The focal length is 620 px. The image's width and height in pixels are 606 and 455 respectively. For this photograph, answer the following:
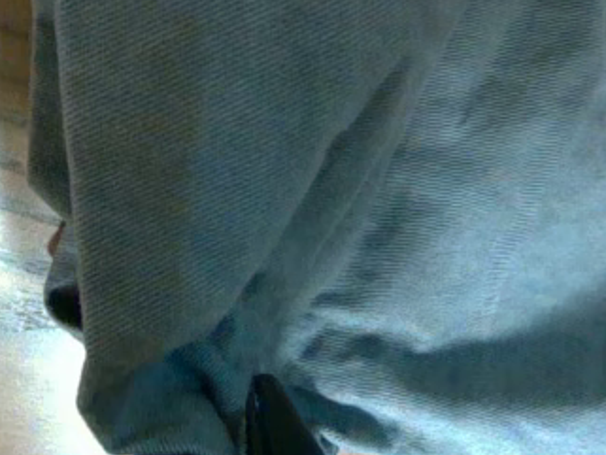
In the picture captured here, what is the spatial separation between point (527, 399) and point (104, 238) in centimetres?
9.8

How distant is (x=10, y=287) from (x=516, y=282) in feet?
0.312

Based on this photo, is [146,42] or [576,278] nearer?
[146,42]

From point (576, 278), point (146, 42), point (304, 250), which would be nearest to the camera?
point (146, 42)

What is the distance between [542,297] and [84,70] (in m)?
0.099

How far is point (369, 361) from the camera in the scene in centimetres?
12.6

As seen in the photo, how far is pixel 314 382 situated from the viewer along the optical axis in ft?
0.414

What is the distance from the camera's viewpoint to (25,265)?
0.101 m

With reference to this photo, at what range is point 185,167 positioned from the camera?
89mm

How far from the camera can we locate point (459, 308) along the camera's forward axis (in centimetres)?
12.5

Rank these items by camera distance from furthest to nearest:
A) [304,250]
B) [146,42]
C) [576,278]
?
[576,278]
[304,250]
[146,42]

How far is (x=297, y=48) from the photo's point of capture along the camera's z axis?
8.9 cm

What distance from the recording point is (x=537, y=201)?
0.381 ft

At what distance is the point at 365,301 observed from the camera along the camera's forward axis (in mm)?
118

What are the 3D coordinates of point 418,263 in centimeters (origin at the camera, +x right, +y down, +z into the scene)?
(2.1, 0.6, 11.6)

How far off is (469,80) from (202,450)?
6.9 cm

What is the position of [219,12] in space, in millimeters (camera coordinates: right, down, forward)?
(-12, -30, 84)

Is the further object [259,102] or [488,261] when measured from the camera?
[488,261]

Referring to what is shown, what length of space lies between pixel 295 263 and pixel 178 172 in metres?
0.030

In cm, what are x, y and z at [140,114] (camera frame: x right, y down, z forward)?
(-2.3, -1.6, 8.5)

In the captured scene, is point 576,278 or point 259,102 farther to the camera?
point 576,278

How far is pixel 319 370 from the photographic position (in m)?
0.125

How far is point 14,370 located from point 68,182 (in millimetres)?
44
